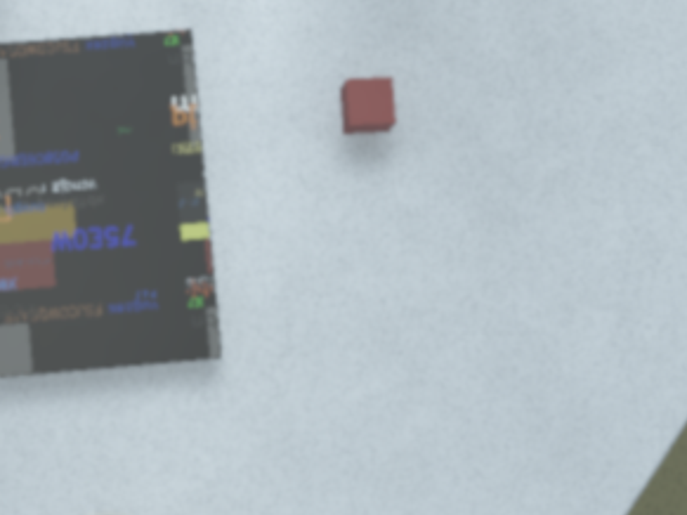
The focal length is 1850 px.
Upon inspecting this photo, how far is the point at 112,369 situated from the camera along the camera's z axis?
3.478 ft

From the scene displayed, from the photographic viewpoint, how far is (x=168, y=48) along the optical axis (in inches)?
42.30

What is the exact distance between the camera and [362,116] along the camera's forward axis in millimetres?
1071

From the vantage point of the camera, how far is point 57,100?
1.06 metres
